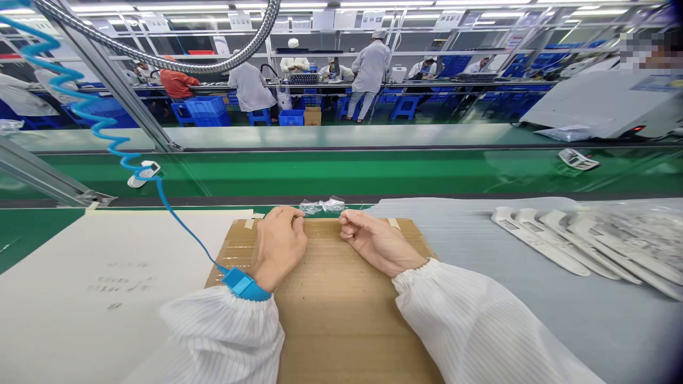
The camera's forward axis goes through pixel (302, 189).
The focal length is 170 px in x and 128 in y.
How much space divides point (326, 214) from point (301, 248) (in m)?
0.138

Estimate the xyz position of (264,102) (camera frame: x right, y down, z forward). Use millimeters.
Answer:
(-650, -1997, 2865)

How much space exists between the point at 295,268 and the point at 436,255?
23.6cm

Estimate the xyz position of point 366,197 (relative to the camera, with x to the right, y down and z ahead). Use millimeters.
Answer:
(155, 24, 402)

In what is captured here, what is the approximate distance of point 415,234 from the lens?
0.312m

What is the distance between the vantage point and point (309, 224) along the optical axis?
32.8 centimetres

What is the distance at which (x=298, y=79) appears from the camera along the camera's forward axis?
2977 mm

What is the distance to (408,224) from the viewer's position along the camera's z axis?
332mm

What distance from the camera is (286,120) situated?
2.761 m

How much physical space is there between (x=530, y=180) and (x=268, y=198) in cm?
153.5

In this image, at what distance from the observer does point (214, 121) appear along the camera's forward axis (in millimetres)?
3059

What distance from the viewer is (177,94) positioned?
3.125 metres

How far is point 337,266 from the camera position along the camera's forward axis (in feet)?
0.860

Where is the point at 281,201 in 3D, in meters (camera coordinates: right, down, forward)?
(-0.048, 0.034, 0.383)

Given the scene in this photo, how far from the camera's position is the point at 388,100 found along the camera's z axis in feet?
13.317
